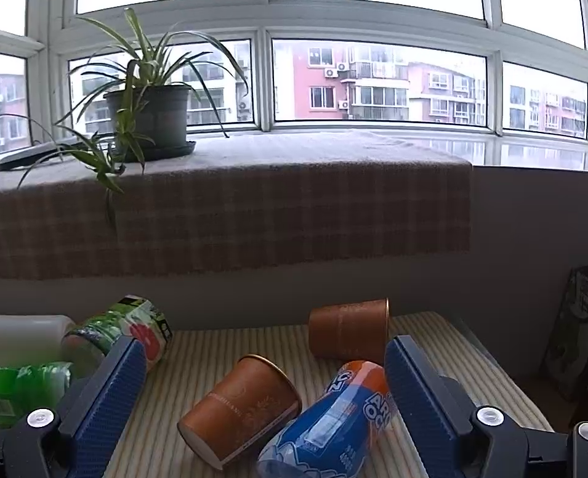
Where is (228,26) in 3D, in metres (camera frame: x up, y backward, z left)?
(0.647, -1.017, 0.189)

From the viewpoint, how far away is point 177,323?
1.595ft

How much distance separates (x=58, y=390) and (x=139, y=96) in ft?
1.20

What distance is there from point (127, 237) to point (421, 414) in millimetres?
434

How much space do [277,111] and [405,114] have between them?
44.9cm

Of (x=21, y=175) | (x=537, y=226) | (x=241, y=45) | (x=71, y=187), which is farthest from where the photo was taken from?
(x=241, y=45)

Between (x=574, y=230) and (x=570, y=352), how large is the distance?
0.24 meters

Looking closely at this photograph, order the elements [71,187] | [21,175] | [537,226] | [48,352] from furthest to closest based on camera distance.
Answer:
[537,226], [21,175], [71,187], [48,352]

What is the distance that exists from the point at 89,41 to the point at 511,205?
1.20 metres

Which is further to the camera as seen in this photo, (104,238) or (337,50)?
(337,50)

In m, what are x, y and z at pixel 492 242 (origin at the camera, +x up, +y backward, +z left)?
(-0.005, -0.527, -0.305)

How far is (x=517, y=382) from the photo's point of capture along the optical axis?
0.65 m

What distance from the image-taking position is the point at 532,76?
1241 millimetres

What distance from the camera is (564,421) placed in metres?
0.52

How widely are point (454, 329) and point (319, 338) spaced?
0.19 m

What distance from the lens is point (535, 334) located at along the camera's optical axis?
0.62m

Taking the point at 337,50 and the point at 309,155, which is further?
the point at 337,50

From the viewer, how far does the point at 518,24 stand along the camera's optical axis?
1144 mm

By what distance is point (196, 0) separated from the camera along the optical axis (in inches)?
38.52

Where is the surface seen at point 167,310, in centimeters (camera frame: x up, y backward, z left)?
(-9.6, -47.9, 16.8)

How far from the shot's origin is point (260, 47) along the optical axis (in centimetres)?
106.5

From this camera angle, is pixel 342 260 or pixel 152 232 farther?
pixel 342 260

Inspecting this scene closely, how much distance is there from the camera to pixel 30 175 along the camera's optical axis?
0.48 m
